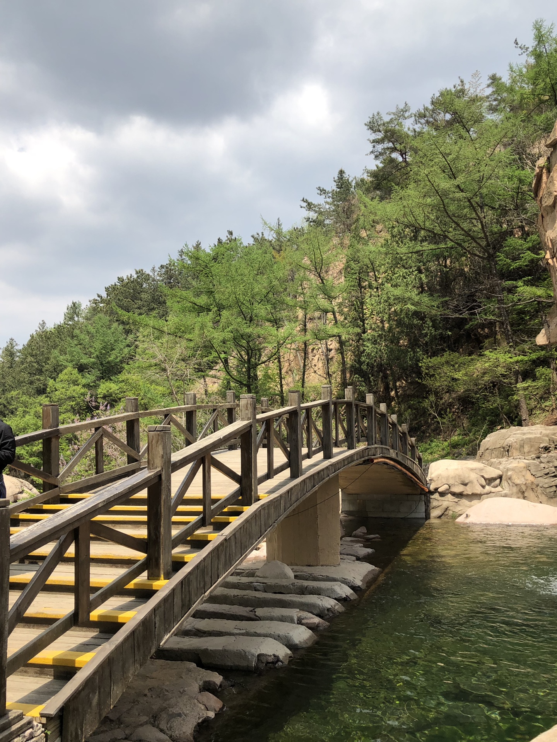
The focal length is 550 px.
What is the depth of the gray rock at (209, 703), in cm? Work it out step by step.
Edges: (199, 693), (219, 711)
Actual size ≈ 30.0 cm
Size in the image = √((219 - 199)² + (711 - 693)²) = 27 px
Depth = focal length × actual size / size in the image = 550 × 30.0 / 27 = 611.1 cm
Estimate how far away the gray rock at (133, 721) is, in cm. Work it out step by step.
Edges: (121, 723), (149, 720)
Actual size ≈ 27.4 cm
Size in the image = √((149 - 121)² + (723 - 720)²) = 28 px
Depth = focal length × actual size / size in the image = 550 × 27.4 / 28 = 538.2 cm
